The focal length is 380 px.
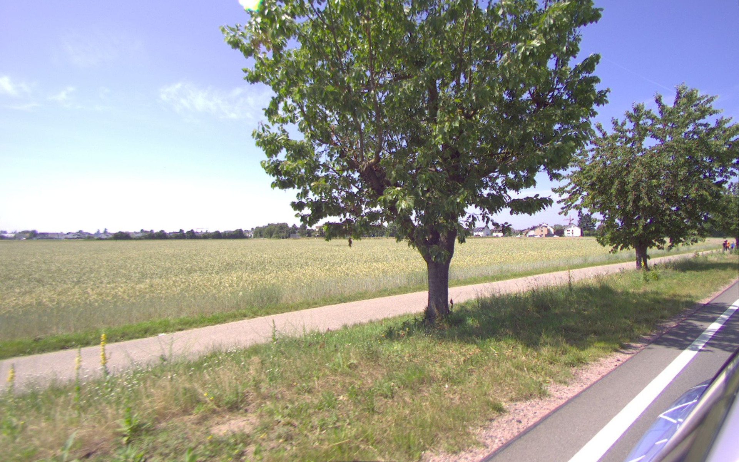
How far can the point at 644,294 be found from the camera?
29.4 feet

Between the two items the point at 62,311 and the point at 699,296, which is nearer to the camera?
the point at 699,296

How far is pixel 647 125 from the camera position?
719 inches

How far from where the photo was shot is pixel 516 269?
23.0 m

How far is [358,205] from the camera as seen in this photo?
7152mm

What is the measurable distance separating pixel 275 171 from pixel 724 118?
20027mm

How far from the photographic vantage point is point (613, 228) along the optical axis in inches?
692

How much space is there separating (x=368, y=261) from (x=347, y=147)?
12348 mm

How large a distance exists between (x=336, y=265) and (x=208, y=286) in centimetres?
601

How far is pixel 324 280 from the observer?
13971 mm

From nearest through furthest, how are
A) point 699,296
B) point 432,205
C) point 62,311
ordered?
point 432,205, point 699,296, point 62,311

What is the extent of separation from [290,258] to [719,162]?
1942 centimetres

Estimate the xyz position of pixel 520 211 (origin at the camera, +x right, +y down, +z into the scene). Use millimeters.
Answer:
(2611, -243, 6396)

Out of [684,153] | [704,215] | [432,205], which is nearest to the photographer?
[432,205]

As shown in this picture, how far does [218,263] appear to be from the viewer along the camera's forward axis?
61.3ft

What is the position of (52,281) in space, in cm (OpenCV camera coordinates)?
(-1006, 171, 1232)

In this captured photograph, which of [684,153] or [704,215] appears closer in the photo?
[684,153]

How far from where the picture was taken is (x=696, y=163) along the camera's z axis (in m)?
17.0

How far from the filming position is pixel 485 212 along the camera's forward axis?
6188 mm

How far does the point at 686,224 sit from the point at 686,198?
145 centimetres

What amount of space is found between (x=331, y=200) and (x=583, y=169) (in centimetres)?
1539

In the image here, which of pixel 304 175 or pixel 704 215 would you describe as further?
pixel 704 215

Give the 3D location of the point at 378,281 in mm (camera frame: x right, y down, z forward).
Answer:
(568, 2232, 16119)
